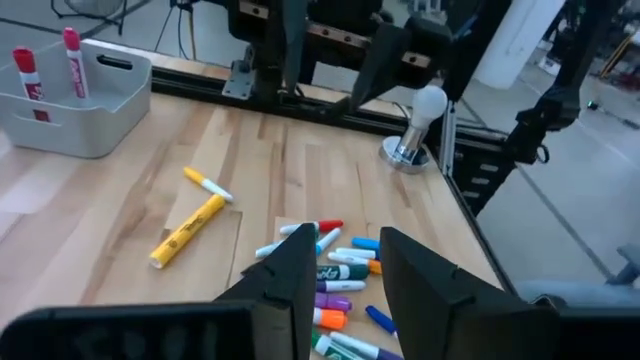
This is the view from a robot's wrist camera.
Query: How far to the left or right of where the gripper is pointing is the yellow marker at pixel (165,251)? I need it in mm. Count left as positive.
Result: 178
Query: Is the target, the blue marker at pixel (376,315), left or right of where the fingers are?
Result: right
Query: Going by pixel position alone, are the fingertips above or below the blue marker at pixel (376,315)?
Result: above
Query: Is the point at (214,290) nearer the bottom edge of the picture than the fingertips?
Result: yes
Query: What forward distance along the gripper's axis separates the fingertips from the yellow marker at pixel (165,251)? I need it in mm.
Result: 200
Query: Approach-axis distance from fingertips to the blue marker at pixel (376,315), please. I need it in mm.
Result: 187
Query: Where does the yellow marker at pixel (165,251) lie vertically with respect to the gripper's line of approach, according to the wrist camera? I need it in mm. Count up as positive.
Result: -130
